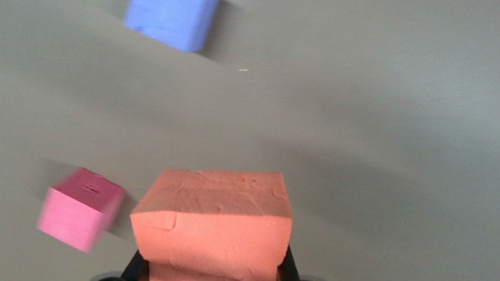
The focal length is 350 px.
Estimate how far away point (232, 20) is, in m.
0.351
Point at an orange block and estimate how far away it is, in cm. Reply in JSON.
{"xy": [212, 228], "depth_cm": 12.8}
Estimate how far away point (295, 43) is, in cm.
35.1
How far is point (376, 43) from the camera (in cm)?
34.2
